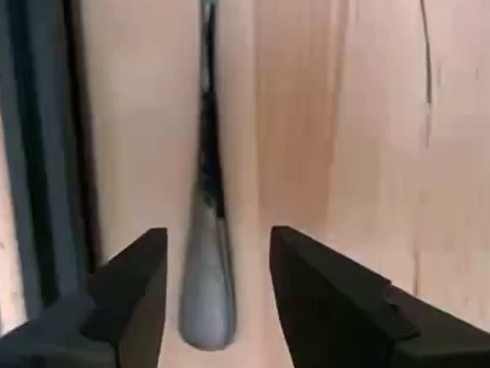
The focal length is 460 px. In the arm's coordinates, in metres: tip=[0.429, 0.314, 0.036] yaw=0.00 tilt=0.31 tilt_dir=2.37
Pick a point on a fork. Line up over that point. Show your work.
Fork: pixel (207, 294)
Going straight down, the gripper lands at: (238, 220)
Error right in the picture ≈ -0.009 m
Error up in the picture ≈ -0.025 m
Picture right, in the arm's axes = (cos(yaw), sin(yaw)) = (cos(0.00), sin(0.00)) = (1.000, 0.000)
Picture up, in the arm's axes = (-sin(yaw), cos(yaw)) = (0.000, 1.000)
Move = error right · picture right + error up · picture up = -0.009 · (1.000, 0.000) + (-0.025) · (0.000, 1.000) = (-0.009, -0.025) m
Goal = tip + move = (0.429, 0.314) + (-0.009, -0.025) = (0.420, 0.289) m
Length of the move = √((-0.009)² + (-0.025)²) = 0.027 m
Lined up before moving (within 0.02 m)? 0.027 ≥ 0.02, so no
